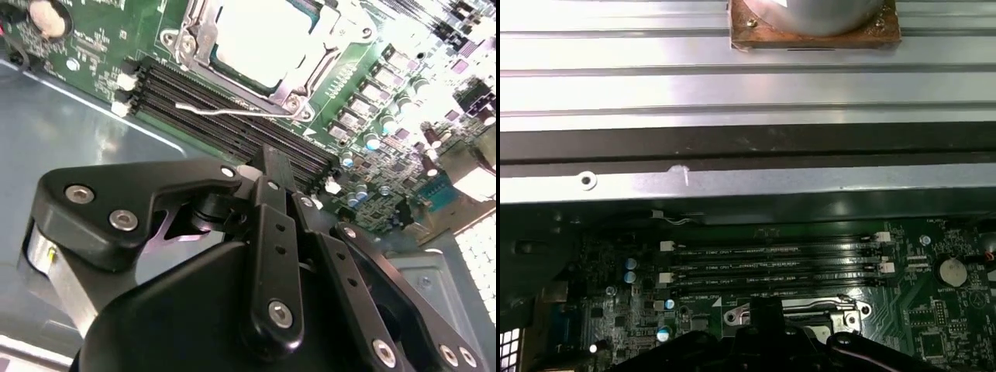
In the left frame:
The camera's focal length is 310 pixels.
From this vantage point, how far off is the cpu at (260, 46)? 166mm
From this vantage point, how far off is the surface at (262, 41)? 165mm
From this vantage point, how far off is the surface at (342, 256)? 97mm
